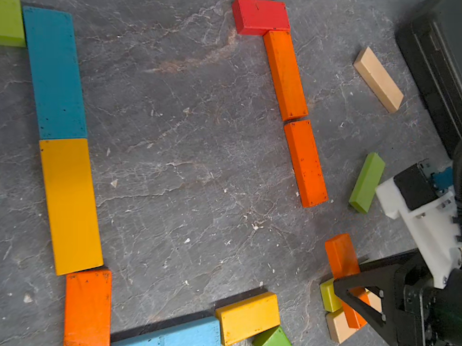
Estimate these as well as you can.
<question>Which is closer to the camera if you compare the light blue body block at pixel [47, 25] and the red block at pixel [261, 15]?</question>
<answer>the light blue body block</answer>
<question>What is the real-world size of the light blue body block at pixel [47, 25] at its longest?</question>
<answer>90 mm</answer>
